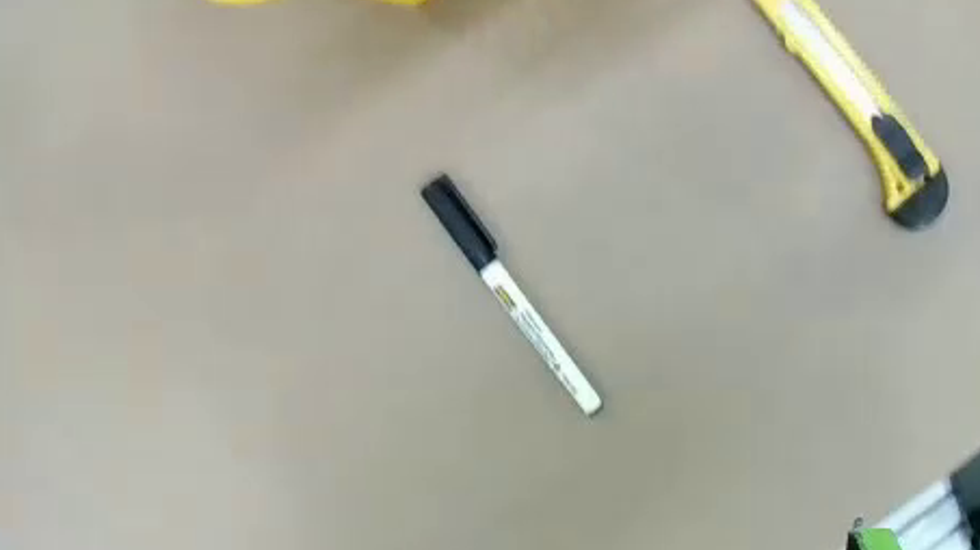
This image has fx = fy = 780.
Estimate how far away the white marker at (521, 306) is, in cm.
37.9
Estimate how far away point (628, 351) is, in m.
0.386
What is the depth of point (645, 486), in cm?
39.6
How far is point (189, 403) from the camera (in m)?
0.398
